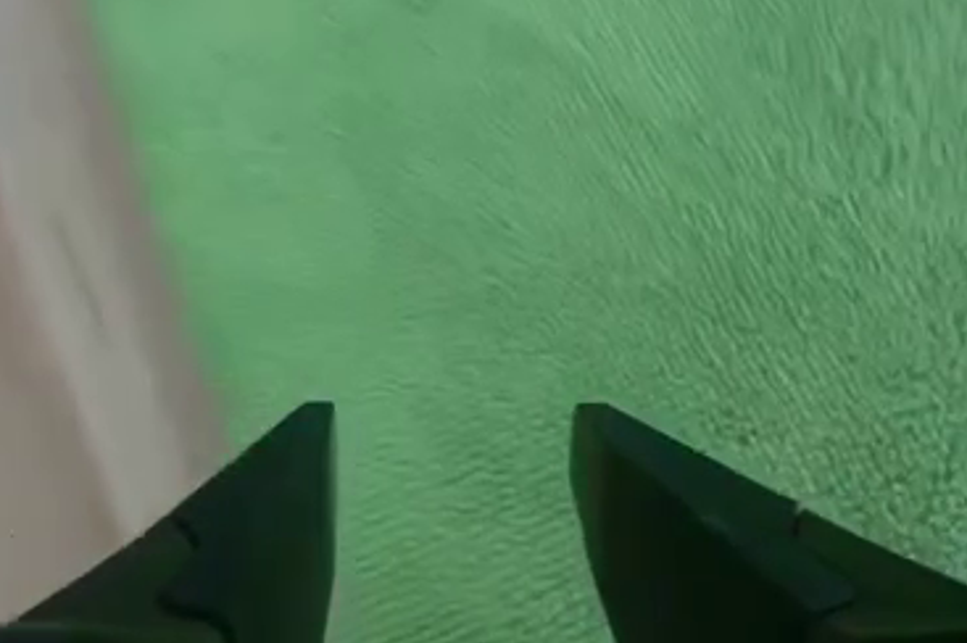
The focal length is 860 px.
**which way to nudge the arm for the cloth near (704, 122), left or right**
right

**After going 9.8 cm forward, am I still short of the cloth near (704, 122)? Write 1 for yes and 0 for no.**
0

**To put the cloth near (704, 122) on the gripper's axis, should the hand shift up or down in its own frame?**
up

